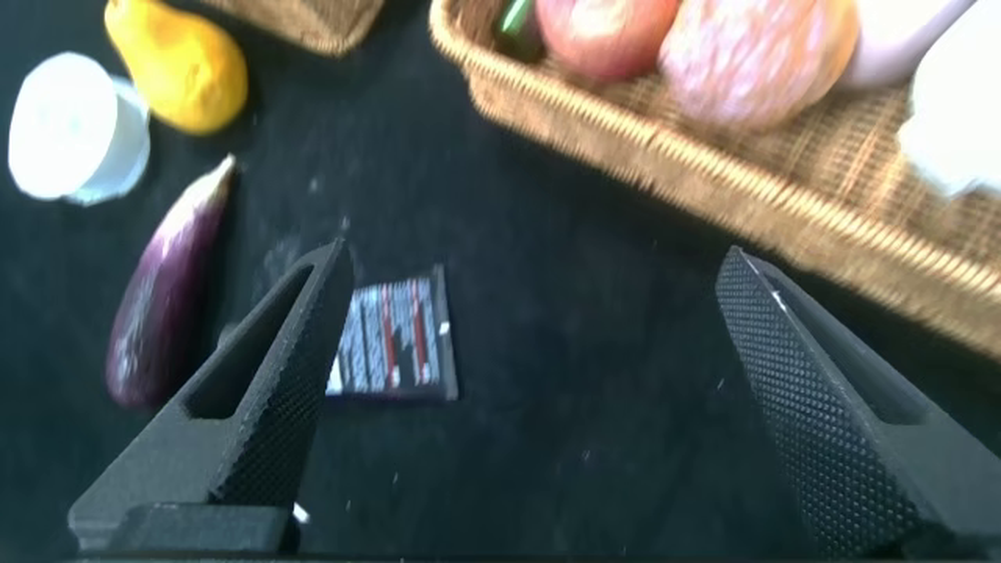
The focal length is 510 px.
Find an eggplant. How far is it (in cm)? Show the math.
Pixel: (166, 304)
Endpoints: (131, 406), (202, 176)
Size in the image = √((202 − 131)² + (406 − 176)²) = 241 px
Physical size ≈ 15.7 cm
Depth = focal length × physical size ÷ size in the image = 510 × 15.7 ÷ 241 = 33.2 cm
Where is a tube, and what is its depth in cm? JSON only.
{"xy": [393, 337], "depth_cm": 28.8}
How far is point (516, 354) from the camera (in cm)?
28.3
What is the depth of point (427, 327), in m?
0.293
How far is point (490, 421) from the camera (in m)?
0.281
